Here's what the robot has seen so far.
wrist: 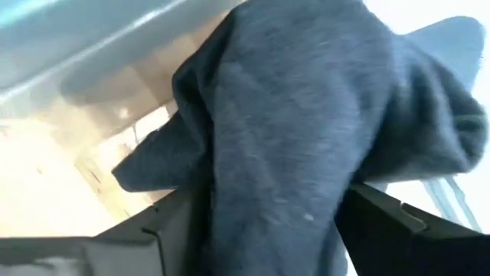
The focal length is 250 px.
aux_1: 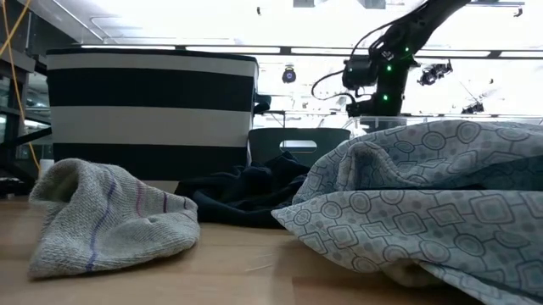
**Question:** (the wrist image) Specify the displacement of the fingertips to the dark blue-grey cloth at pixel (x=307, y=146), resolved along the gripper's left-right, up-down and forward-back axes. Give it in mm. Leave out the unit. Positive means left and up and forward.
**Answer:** [-7, 28, -27]

